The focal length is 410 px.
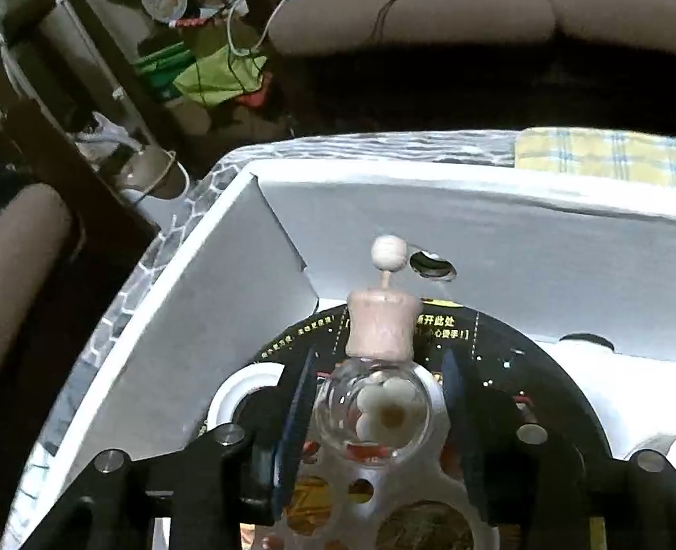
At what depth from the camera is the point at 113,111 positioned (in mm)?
1025

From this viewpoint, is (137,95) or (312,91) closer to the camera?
(312,91)

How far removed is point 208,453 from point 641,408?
181 millimetres

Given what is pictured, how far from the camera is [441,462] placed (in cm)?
11.1

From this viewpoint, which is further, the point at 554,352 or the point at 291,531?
the point at 554,352

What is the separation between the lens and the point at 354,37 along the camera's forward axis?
2.318 ft

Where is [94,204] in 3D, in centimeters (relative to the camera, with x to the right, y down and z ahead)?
(-50.9, -13.8, 73.5)

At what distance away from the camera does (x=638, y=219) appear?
0.102 metres

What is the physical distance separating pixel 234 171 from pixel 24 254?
0.531 metres

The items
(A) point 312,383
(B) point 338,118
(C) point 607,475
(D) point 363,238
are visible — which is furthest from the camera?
(B) point 338,118

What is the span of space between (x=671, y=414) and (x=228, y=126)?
1.354 m

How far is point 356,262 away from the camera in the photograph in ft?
0.628

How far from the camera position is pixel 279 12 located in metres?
0.788

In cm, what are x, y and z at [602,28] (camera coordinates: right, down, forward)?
(44.1, -41.7, 49.5)

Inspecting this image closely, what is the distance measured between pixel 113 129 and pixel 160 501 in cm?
122.8

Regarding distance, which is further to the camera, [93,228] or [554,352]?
[93,228]

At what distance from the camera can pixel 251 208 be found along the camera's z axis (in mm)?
176

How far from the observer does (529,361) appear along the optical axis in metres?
0.133

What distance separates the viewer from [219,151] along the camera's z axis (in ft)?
4.233

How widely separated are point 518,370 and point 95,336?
34.1 cm

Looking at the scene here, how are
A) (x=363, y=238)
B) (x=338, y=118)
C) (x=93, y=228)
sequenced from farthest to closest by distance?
(x=338, y=118) > (x=93, y=228) > (x=363, y=238)

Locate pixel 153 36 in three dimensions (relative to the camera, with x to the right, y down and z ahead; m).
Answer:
(-0.775, -0.942, 1.339)

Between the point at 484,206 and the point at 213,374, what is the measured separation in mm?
130
